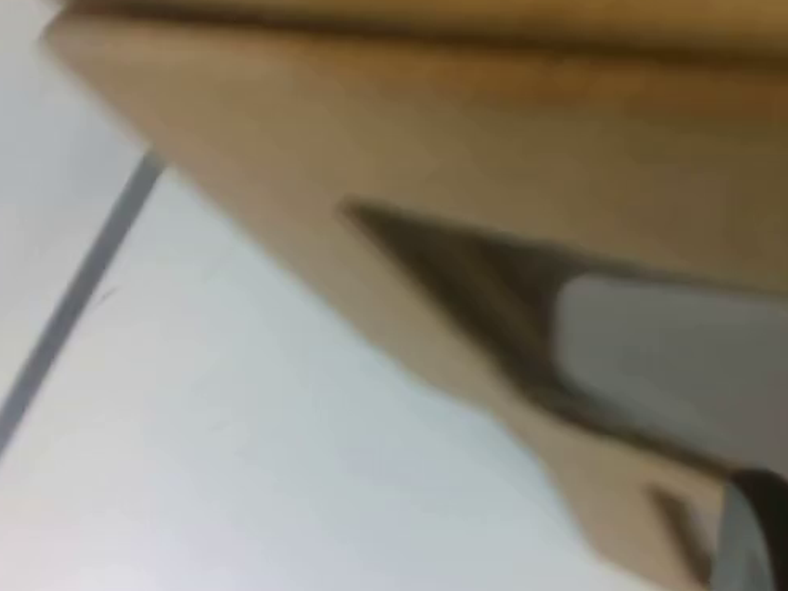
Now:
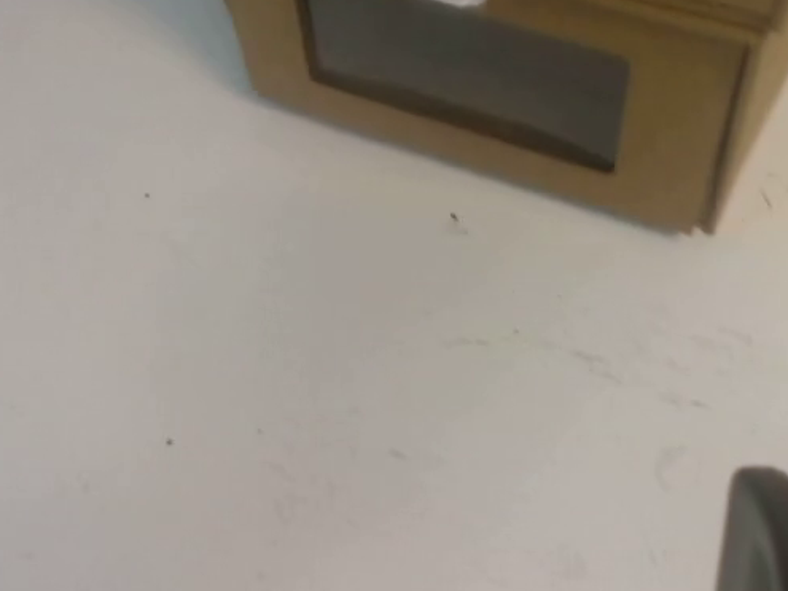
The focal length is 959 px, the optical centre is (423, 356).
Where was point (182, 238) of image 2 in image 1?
out of view
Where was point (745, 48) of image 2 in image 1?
out of view
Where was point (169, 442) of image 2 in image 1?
out of view
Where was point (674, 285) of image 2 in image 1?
out of view
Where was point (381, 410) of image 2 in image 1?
out of view
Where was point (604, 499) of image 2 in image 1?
out of view
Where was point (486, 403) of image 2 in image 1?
out of view
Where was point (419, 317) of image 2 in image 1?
out of view
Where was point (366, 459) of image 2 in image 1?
out of view
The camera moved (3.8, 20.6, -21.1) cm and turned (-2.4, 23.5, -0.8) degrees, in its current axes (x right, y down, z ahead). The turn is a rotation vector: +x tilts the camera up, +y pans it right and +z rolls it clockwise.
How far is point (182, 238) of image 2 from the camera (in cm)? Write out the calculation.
Match in image 1: out of view, so can't triangulate
Estimated depth ~ 55.3 cm
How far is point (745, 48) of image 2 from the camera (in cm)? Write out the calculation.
Match in image 1: out of view, so can't triangulate
Estimated depth ~ 37.8 cm
